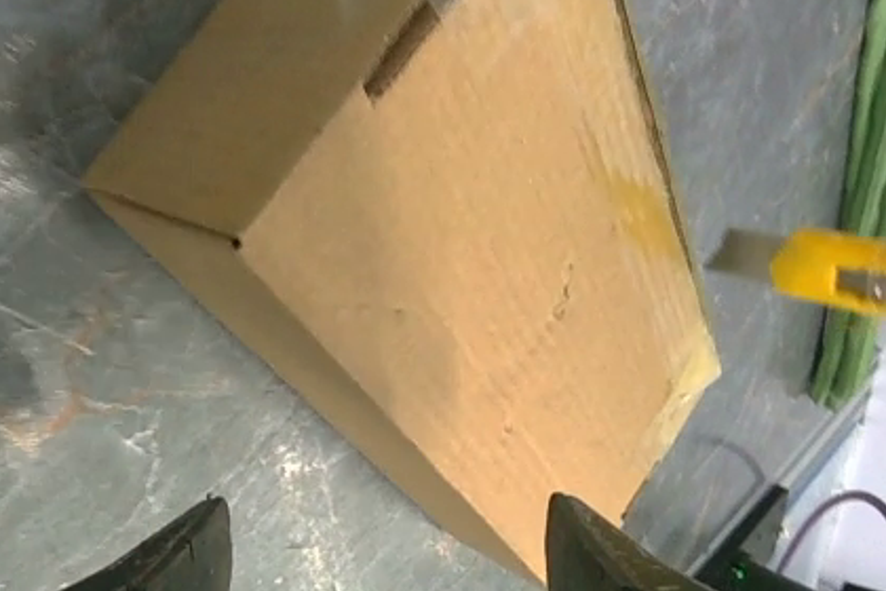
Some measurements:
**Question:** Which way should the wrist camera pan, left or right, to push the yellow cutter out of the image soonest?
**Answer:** left

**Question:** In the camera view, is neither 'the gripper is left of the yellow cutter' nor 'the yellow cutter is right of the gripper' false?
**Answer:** yes

